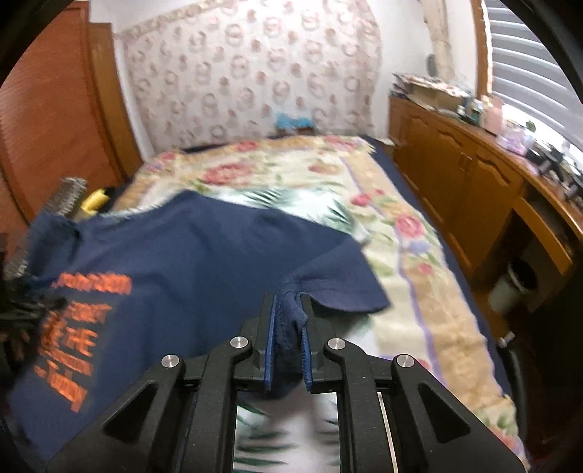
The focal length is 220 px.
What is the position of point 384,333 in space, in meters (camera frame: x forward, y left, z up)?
(0.392, -0.198, -0.184)

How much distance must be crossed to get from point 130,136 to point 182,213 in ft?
6.905

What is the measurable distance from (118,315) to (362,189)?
2.692 feet

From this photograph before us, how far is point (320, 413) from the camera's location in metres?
0.119

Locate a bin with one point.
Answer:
(514,287)

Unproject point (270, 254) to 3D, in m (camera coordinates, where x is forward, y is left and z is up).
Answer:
(0.226, 0.015, -0.013)

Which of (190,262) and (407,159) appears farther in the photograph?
(407,159)

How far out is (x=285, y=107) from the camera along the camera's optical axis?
166.0 centimetres

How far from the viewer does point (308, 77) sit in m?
1.473

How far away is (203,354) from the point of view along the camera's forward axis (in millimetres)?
151

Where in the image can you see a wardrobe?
[55,109]

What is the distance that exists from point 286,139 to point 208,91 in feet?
3.281

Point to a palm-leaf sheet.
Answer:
(292, 437)

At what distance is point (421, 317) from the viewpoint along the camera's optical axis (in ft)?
1.319

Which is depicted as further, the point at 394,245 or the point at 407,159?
the point at 407,159

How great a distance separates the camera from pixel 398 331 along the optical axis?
1.277ft

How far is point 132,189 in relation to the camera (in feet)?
3.203

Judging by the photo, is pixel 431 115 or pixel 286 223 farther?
pixel 431 115

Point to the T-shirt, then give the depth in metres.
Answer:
(190, 255), 0.237 metres

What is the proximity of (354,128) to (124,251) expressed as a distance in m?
1.968

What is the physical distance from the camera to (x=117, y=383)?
12.8 centimetres

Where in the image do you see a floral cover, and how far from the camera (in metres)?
(401, 233), 0.602 metres
